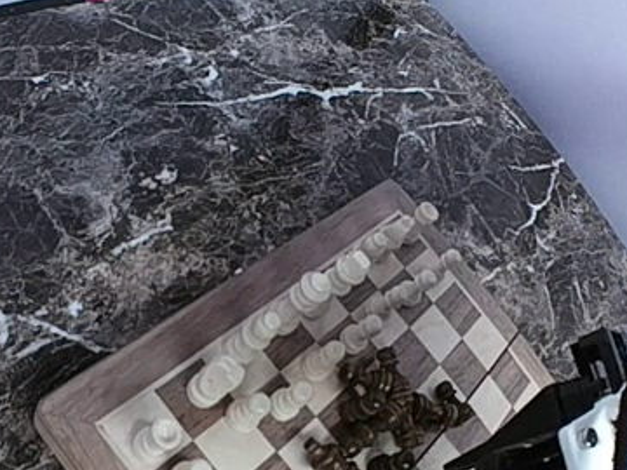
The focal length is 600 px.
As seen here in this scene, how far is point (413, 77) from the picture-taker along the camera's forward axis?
0.563m

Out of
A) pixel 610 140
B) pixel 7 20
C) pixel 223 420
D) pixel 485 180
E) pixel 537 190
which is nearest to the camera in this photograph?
pixel 223 420

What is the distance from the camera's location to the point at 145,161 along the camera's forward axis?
36.2cm

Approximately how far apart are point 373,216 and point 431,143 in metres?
0.153

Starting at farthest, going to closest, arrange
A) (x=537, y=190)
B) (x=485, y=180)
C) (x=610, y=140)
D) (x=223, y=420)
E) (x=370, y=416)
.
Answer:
(x=610, y=140) → (x=537, y=190) → (x=485, y=180) → (x=370, y=416) → (x=223, y=420)

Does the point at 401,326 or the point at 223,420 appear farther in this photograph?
the point at 401,326

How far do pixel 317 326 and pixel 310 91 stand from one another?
221mm

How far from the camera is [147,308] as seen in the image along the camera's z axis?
0.313 meters

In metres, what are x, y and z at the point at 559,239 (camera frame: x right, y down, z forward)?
(0.239, 0.001, 0.548)

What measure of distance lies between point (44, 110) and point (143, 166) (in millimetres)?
75

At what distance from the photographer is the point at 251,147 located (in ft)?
1.352

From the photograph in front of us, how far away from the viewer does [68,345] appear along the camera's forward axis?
28.1cm

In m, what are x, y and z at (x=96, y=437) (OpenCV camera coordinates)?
(-0.095, 0.089, 0.241)

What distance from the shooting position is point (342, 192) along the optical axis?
0.431m

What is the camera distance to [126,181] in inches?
13.70

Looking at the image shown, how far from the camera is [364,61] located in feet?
1.760

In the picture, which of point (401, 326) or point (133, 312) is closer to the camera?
point (133, 312)

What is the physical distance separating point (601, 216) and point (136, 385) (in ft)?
1.800

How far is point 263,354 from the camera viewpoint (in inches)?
11.97

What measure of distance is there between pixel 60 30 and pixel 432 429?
36.5 centimetres

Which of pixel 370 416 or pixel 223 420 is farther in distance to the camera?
pixel 370 416

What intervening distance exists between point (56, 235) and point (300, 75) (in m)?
0.252

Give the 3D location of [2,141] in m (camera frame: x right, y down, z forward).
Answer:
(-0.183, -0.058, 0.320)
